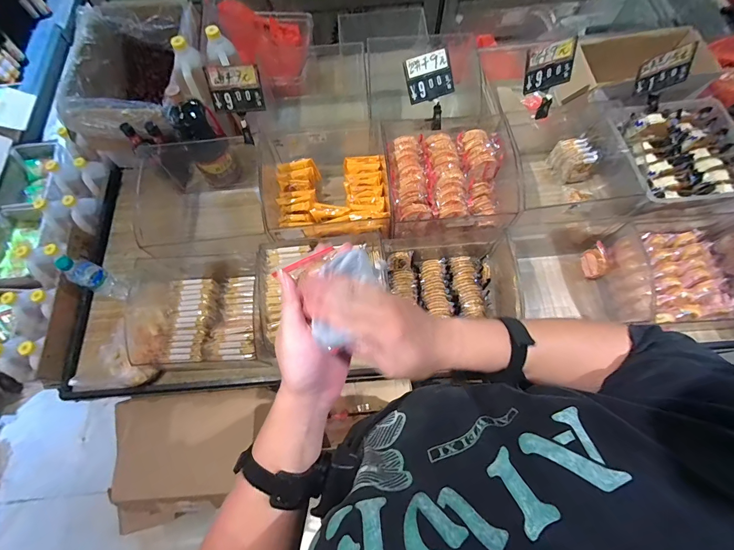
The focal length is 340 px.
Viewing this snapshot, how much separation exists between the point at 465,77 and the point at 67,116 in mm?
1178

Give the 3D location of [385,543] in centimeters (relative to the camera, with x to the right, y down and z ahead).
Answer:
(1.3, 18.8, 23.8)

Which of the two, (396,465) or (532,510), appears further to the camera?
(396,465)

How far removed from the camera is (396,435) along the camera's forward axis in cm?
39.4

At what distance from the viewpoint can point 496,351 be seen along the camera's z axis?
0.380 m

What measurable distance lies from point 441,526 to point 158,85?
4.968ft

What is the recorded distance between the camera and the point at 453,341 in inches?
14.66

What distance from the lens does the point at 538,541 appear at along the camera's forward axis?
8.37 inches

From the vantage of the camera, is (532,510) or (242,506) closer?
(532,510)

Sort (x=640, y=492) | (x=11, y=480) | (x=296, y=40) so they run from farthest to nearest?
(x=11, y=480) → (x=296, y=40) → (x=640, y=492)

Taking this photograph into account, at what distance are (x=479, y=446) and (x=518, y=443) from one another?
0.046 meters

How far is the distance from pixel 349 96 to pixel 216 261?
697mm

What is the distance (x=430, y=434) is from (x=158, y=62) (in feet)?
4.847

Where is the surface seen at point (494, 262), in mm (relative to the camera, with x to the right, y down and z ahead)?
(345, -33, 919)

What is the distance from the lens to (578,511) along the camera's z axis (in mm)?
214

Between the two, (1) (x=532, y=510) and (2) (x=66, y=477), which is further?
(2) (x=66, y=477)

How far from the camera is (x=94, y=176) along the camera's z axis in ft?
3.686

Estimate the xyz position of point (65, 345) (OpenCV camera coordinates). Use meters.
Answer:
(-0.823, 0.193, 0.930)

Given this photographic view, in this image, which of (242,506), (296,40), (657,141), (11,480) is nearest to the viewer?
(242,506)

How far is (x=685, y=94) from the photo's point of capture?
0.947 metres

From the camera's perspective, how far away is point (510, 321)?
1.324 ft

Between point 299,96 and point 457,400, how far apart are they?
1.069 m

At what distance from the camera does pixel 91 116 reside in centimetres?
90.8
